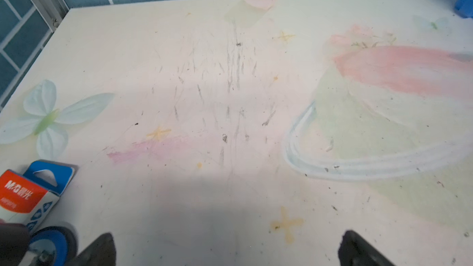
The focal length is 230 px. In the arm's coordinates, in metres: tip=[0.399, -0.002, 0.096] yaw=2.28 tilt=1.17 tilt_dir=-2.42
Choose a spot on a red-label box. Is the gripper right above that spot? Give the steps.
Red-label box: at (13, 194)
Where the gripper would land: (233, 265)
Gap right in the image: about -0.169 m
Gap up in the image: about 0.044 m
Image right, in the arm's axes = (cos(yaw), sin(yaw)) = (cos(2.28), sin(2.28)) = (-0.651, 0.759)
Image up, in the arm's axes = (-sin(yaw), cos(yaw)) = (-0.759, -0.651)
Move = gap right * image right + gap up * image up = -0.169 * (-0.651, 0.759) + 0.044 * (-0.759, -0.651) = (0.077, -0.157) m
New position = tip + move = (0.399, -0.002) + (0.077, -0.157) = (0.476, -0.159) m
Distance to move = sqrt(0.077^2 + (-0.157)^2) = 0.175 m
Lined up (within 0.02 m)? 0.175 >= 0.02, so no
